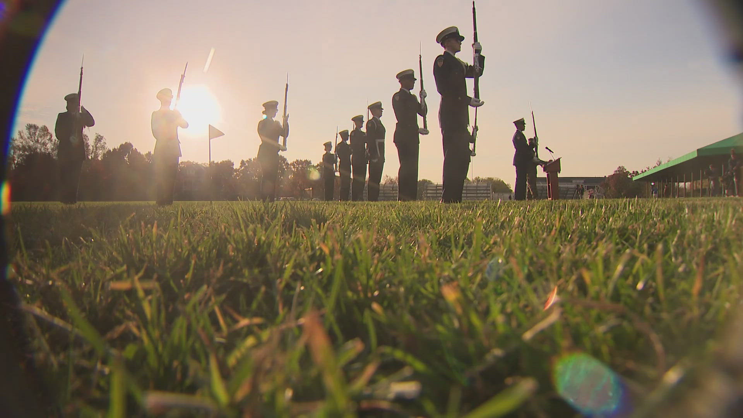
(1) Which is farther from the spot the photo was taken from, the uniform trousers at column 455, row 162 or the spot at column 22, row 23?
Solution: the uniform trousers at column 455, row 162
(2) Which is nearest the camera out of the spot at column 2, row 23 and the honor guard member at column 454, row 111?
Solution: the spot at column 2, row 23
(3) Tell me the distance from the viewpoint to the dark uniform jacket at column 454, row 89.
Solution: about 15.6 ft
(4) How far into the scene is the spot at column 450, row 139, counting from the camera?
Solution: about 15.9 ft
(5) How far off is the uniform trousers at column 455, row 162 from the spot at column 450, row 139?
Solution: about 0.8 ft
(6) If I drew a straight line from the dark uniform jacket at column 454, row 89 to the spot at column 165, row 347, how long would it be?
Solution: about 12.9 ft
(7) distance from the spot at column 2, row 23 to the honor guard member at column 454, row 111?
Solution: about 12.3 ft
